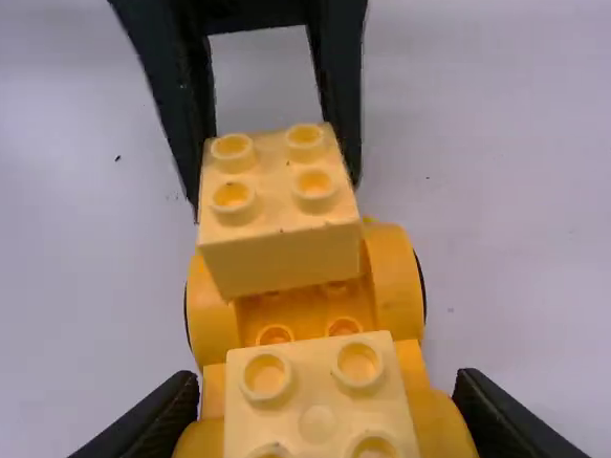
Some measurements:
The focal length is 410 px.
1. How far is the yellow-orange chassis @ [308, 327] from where the picture was taken? No need to be exact.
4 inches
